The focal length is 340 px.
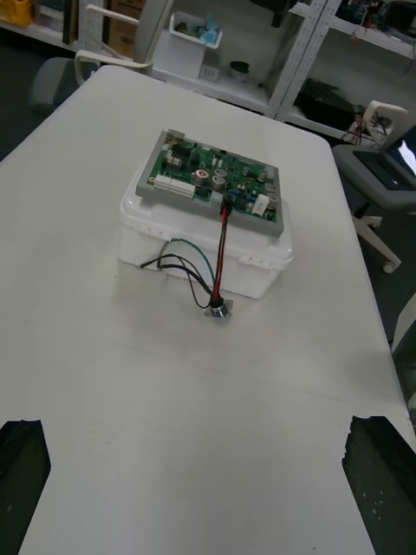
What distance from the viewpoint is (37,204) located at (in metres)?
0.568

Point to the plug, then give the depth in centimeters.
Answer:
(227, 202), 43.3 centimeters

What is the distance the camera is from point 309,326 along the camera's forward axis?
55.9 cm

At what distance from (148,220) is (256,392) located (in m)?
0.270

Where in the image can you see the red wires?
[220, 248]

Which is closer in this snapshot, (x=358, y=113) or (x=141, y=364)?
(x=141, y=364)

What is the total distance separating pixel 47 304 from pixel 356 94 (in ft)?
10.592

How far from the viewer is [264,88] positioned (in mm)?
2878

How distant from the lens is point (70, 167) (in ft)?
2.150

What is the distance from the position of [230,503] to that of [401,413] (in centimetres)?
30.1

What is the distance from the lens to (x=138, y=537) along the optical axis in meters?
0.316

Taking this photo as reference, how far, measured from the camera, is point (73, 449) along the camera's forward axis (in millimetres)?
349

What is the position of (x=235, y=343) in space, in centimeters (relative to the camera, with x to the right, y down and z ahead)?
(4.4, 9.8, 49.4)

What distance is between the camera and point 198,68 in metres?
2.488

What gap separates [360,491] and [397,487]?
0.81 inches

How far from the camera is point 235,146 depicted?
904 mm

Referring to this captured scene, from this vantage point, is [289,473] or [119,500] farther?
[289,473]

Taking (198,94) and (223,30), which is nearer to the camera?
(198,94)

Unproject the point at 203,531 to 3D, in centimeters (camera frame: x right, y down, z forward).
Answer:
(-0.2, 25.4, 33.4)
